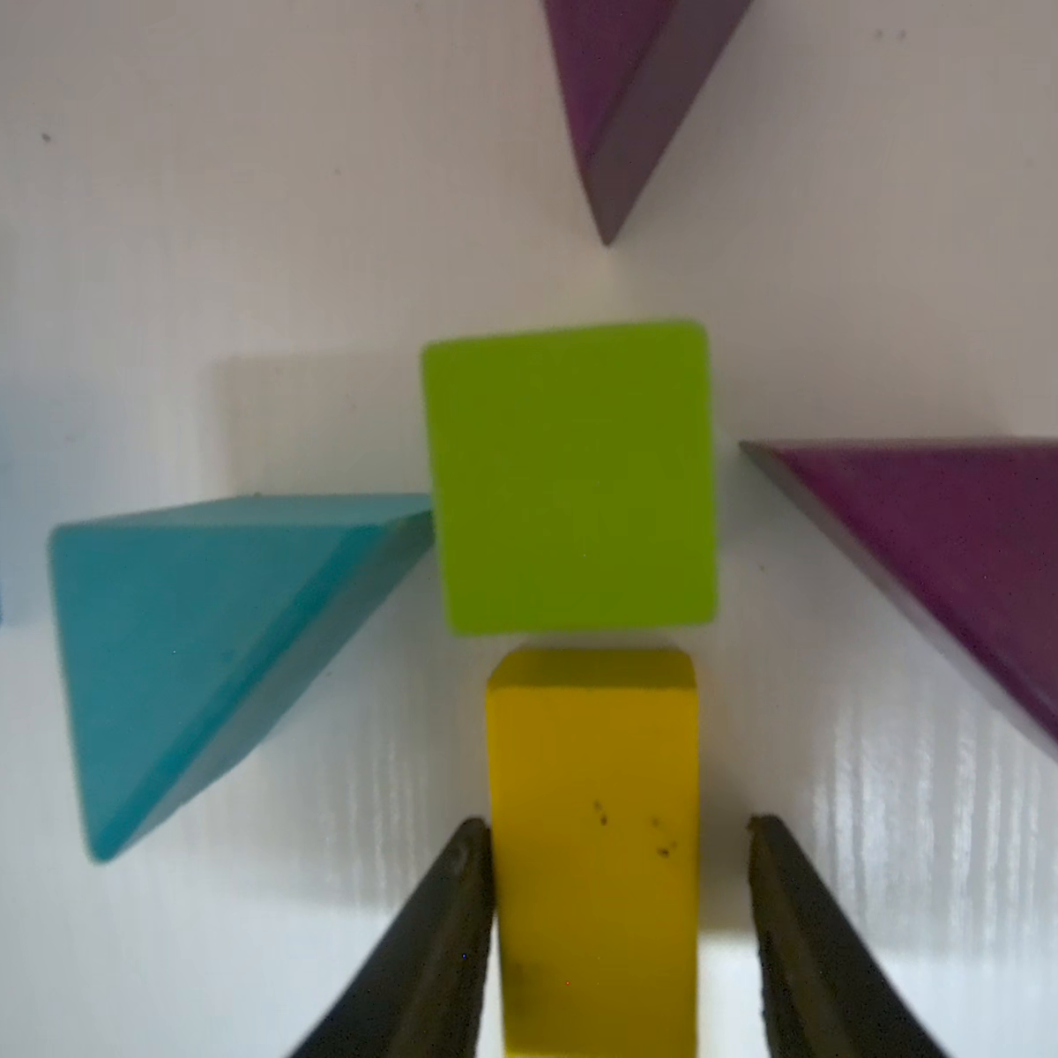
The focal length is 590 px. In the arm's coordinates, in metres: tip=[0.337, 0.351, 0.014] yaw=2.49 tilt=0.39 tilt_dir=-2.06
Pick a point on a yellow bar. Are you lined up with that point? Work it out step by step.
Yellow bar: pixel (593, 760)
Spot straight below the gripper: (616, 856)
Gap right in the picture ≈ -0.003 m
Gap up in the picture ≈ 0.019 m
Picture right, in the arm's axes = (cos(yaw), sin(yaw)) = (cos(2.49), sin(2.49)) = (-0.795, 0.606)
Picture up, in the arm's axes = (-sin(yaw), cos(yaw)) = (-0.606, -0.795)
Move = gap right · picture right + gap up · picture up = -0.003 · (-0.795, 0.606) + 0.019 · (-0.606, -0.795) = (-0.009, -0.017) m
New position = tip + move = (0.337, 0.351) + (-0.009, -0.017) = (0.328, 0.334) m
Length of the move = √((-0.009)² + (-0.017)²) = 0.019 m
Lined up (within 0.02 m)? 0.019 < 0.02, so yes
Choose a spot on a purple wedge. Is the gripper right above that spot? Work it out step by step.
Purple wedge: pixel (990, 585)
Spot straight below the gripper: (616, 856)
Gap right in the picture ≈ 0.043 m
Gap up in the picture ≈ 0.046 m
Picture right, in the arm's axes = (cos(yaw), sin(yaw)) = (cos(2.49), sin(2.49)) = (-0.795, 0.606)
Picture up, in the arm's axes = (-sin(yaw), cos(yaw)) = (-0.606, -0.795)
Move = gap right · picture right + gap up · picture up = 0.043 · (-0.795, 0.606) + 0.046 · (-0.606, -0.795) = (-0.062, -0.011) m
New position = tip + move = (0.337, 0.351) + (-0.062, -0.011) = (0.275, 0.340) m
Length of the move = √((-0.062)² + (-0.011)²) = 0.063 m
Lined up (within 0.02 m)? 0.063 ≥ 0.02, so no
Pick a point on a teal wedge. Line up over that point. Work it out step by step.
Teal wedge: pixel (212, 642)
Spot straight below the gripper: (616, 856)
Gap right in the picture ≈ -0.049 m
Gap up in the picture ≈ 0.037 m
Picture right, in the arm's axes = (cos(yaw), sin(yaw)) = (cos(2.49), sin(2.49)) = (-0.795, 0.606)
Picture up, in the arm's axes = (-sin(yaw), cos(yaw)) = (-0.606, -0.795)
Move = gap right · picture right + gap up · picture up = -0.049 · (-0.795, 0.606) + 0.037 · (-0.606, -0.795) = (0.017, -0.059) m
New position = tip + move = (0.337, 0.351) + (0.017, -0.059) = (0.354, 0.292) m
Length of the move = √(0.017² + (-0.059)²) = 0.061 m
Lined up before moving (within 0.02 m)? 0.061 ≥ 0.02, so no
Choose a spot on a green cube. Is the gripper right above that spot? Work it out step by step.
Green cube: pixel (569, 476)
Spot straight below the gripper: (616, 856)
Gap right in the picture ≈ -0.004 m
Gap up in the picture ≈ 0.057 m
Picture right, in the arm's axes = (cos(yaw), sin(yaw)) = (cos(2.49), sin(2.49)) = (-0.795, 0.606)
Picture up, in the arm's axes = (-sin(yaw), cos(yaw)) = (-0.606, -0.795)
Move = gap right · picture right + gap up · picture up = -0.004 · (-0.795, 0.606) + 0.057 · (-0.606, -0.795) = (-0.031, -0.048) m
New position = tip + move = (0.337, 0.351) + (-0.031, -0.048) = (0.306, 0.303) m
Length of the move = √((-0.031)² + (-0.048)²) = 0.057 m
Lined up (within 0.02 m)? 0.057 ≥ 0.02, so no
